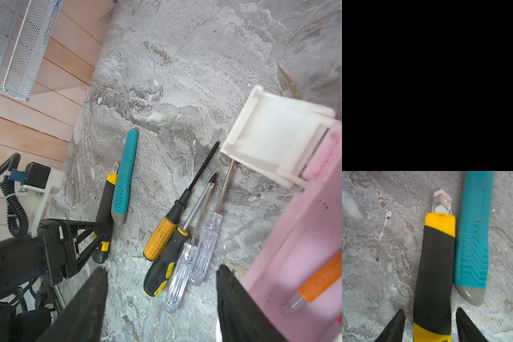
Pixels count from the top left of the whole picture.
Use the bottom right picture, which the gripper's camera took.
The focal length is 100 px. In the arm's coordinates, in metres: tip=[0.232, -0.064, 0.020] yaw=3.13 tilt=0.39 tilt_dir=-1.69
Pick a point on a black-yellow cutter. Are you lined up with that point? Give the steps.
Black-yellow cutter: pixel (435, 267)
Where the gripper would land: (429, 314)
Gap right in the picture ≈ 0.005 m
Gap up in the picture ≈ 0.044 m
Picture right, in the arm's axes = (cos(yaw), sin(yaw)) = (cos(3.13), sin(3.13)) = (-1.000, 0.012)
Picture up, in the arm's axes = (-sin(yaw), cos(yaw)) = (-0.012, -1.000)
Move = gap right · picture right + gap up · picture up = 0.005 · (-1.000, 0.012) + 0.044 · (-0.012, -1.000) = (-0.006, -0.044) m
New position = tip + move = (0.232, -0.064) + (-0.006, -0.044) = (0.226, -0.108) m
Length of the move = √((-0.006)² + (-0.044)²) = 0.044 m
Lined up (within 0.02 m)? 0.044 ≥ 0.02, so no
